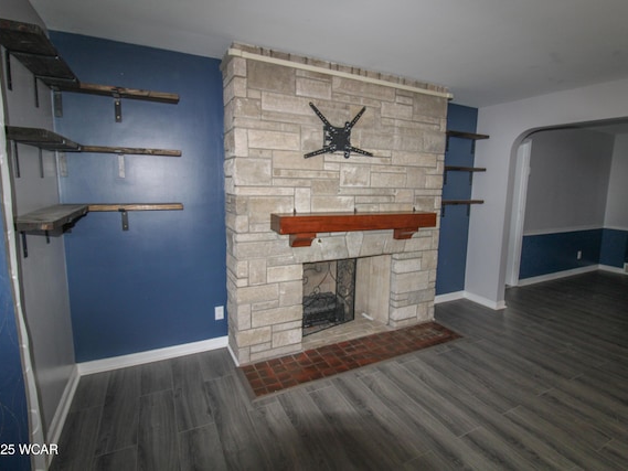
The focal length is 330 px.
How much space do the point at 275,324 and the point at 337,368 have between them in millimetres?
619

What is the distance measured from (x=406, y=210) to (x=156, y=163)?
2.24 m

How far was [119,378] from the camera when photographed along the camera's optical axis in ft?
8.45

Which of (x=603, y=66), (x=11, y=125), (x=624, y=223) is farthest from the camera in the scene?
(x=624, y=223)

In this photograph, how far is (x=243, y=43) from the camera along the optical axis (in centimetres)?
240

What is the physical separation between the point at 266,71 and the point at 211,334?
7.32 ft

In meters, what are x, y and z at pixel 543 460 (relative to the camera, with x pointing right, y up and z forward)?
(1.28, -1.26, 1.80)

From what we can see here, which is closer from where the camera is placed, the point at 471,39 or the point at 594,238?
the point at 471,39

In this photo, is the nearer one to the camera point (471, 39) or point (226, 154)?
point (471, 39)

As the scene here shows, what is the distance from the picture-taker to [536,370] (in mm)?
2681

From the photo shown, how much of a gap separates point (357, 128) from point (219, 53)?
123 centimetres

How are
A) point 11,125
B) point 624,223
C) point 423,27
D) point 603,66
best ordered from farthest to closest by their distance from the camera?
point 624,223
point 603,66
point 423,27
point 11,125

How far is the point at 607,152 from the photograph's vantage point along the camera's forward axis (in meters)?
5.69

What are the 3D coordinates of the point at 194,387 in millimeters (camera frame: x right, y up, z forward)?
(-869, -1117, 2475)

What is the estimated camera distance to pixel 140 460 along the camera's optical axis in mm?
1848

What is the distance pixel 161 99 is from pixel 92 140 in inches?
22.3

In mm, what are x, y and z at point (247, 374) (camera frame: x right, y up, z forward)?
(-511, -1082, 2608)

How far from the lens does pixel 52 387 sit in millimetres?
2050

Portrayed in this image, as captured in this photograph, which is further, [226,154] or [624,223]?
[624,223]

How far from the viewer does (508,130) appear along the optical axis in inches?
145

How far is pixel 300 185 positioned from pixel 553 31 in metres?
1.94

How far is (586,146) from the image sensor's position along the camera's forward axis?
5.33m

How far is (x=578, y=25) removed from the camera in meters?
1.91
